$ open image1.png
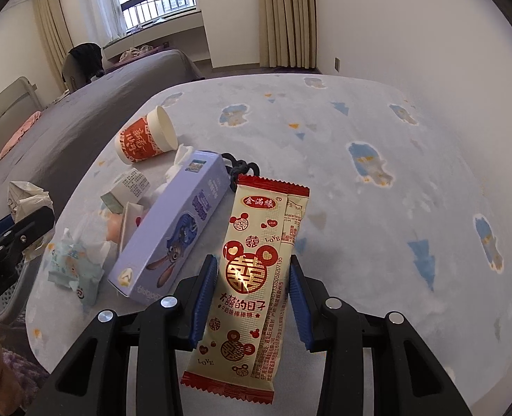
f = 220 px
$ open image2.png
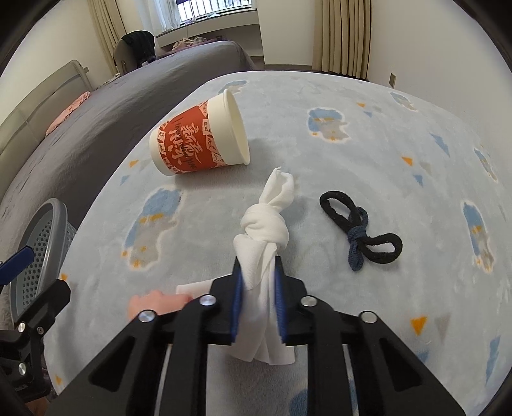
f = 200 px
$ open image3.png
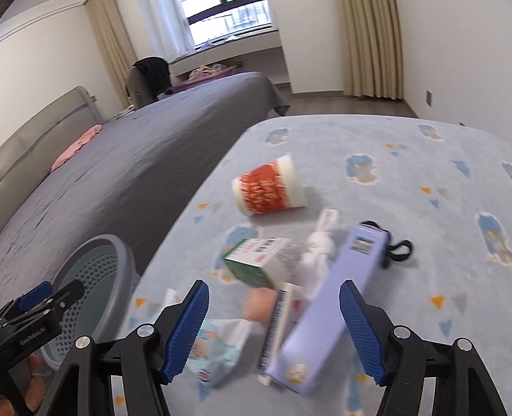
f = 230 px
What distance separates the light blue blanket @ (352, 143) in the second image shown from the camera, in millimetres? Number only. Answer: 189
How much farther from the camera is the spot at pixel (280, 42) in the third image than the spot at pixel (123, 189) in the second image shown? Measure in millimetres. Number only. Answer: 1688
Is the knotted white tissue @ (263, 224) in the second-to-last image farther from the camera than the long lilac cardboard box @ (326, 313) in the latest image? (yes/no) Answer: no
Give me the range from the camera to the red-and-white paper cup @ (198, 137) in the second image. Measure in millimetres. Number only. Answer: 140
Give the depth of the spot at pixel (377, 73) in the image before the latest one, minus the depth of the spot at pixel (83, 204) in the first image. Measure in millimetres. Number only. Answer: 783
